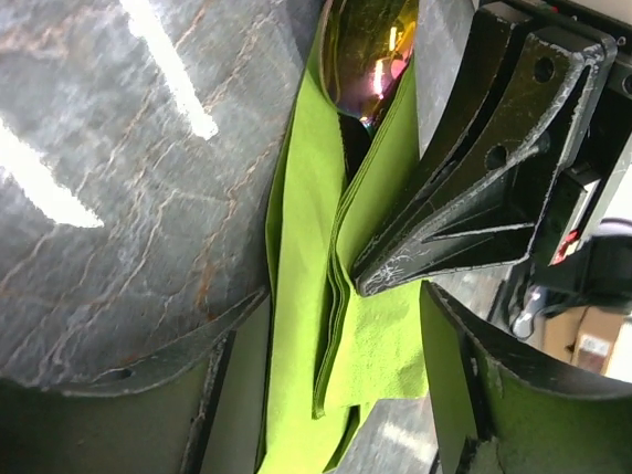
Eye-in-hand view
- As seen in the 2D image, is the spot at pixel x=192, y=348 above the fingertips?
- no
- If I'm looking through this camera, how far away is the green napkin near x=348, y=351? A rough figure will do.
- 192 millimetres
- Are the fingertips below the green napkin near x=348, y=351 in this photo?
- no
